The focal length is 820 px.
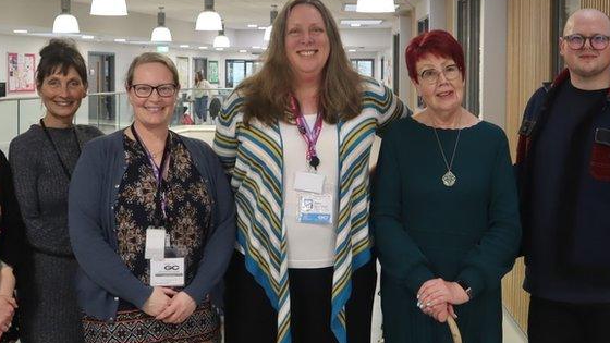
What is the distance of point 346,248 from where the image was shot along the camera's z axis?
7.80 feet

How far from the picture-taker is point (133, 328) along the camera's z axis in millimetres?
2406

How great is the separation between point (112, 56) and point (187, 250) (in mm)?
19072

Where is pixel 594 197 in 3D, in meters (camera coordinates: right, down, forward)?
(0.85, 0.08, 2.41)

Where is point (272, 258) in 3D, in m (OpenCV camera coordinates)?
(-0.09, 0.25, 2.39)

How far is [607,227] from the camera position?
2397 millimetres

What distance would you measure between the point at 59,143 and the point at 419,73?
3.81 ft

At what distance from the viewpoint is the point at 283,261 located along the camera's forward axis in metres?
2.38

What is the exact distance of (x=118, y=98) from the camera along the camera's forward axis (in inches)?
215

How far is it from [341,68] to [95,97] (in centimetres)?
370

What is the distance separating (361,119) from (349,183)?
0.20 m

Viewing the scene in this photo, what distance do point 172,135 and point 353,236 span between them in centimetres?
63

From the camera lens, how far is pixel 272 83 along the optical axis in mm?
2473

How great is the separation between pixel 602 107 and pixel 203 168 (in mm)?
1211

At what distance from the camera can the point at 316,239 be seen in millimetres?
2407

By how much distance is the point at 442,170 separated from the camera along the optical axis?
7.83ft

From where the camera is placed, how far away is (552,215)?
2457 millimetres

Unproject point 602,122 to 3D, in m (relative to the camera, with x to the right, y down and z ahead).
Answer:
(0.88, -0.15, 2.42)
